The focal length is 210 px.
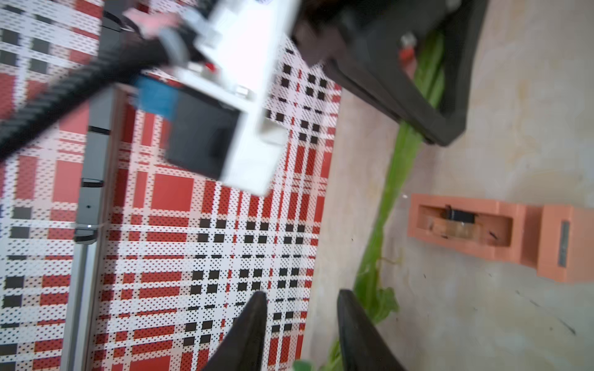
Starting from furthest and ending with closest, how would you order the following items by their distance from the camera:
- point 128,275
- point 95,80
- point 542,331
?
point 128,275
point 542,331
point 95,80

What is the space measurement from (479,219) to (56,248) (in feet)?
2.021

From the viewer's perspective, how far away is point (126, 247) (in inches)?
16.02

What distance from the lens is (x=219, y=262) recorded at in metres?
0.483

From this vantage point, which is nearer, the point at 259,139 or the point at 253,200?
the point at 259,139

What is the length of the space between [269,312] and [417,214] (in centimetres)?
47.7

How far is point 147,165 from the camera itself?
0.410 meters

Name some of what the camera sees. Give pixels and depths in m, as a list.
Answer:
- tape (482, 237): 0.171 m

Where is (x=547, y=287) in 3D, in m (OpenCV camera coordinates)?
(0.198, 0.079, 0.167)

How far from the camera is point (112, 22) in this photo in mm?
337

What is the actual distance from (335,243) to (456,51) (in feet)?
1.320

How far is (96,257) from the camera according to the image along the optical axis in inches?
14.35

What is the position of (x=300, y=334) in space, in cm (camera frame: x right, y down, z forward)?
(0.0, 39.8, 58.4)

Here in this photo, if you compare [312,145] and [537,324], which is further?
[312,145]

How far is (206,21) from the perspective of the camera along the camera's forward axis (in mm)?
78

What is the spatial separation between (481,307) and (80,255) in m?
0.570

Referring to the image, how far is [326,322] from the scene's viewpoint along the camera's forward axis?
0.451 m

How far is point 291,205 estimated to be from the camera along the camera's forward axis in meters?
0.548
